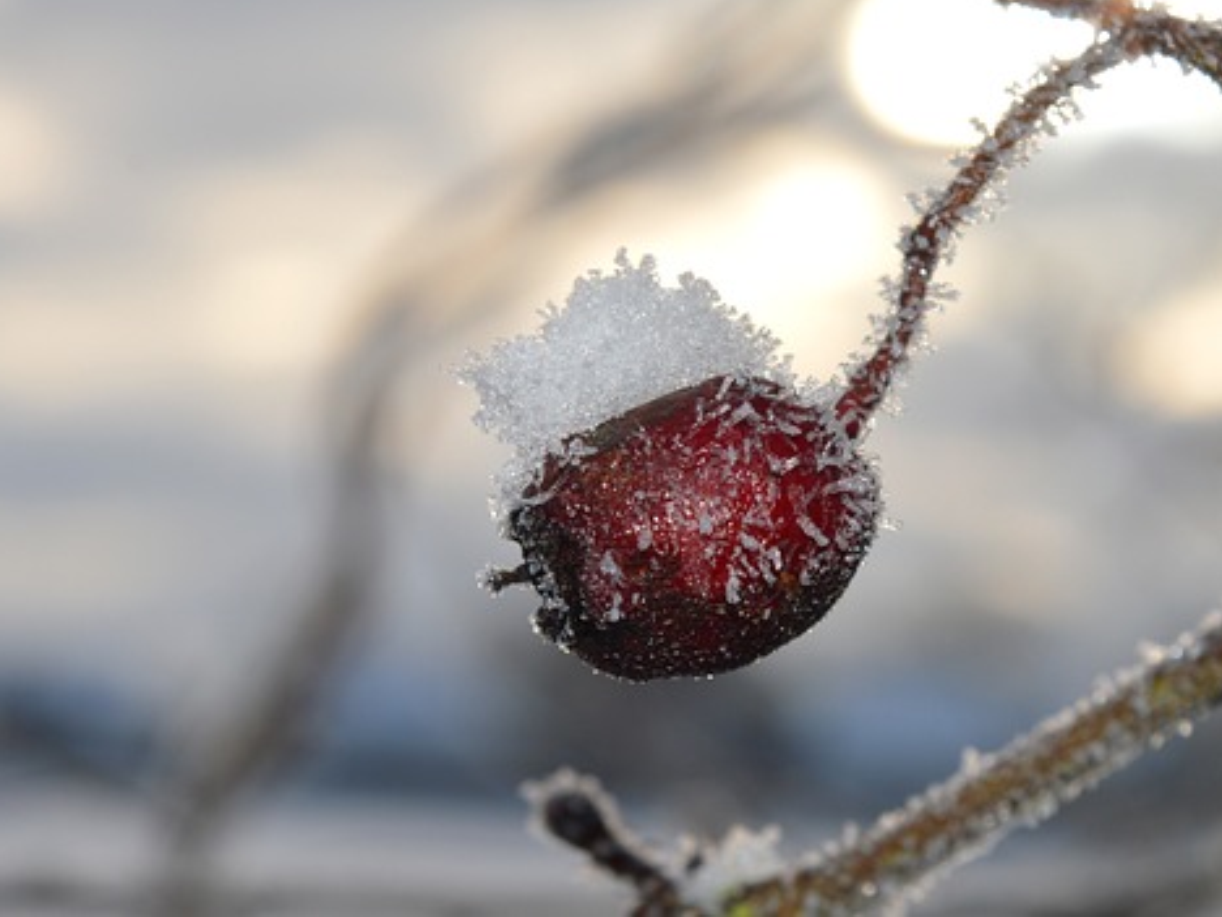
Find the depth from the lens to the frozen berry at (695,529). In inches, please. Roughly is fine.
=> Roughly 4 inches from the viewpoint.
